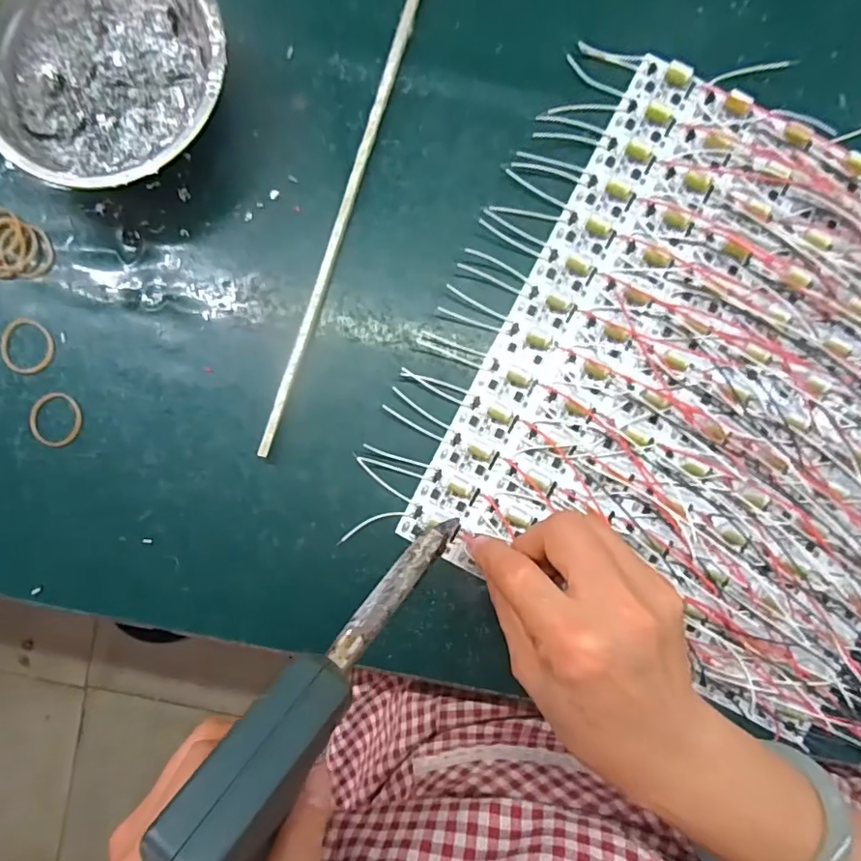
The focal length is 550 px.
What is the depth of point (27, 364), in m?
0.306
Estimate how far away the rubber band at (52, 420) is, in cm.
30.9
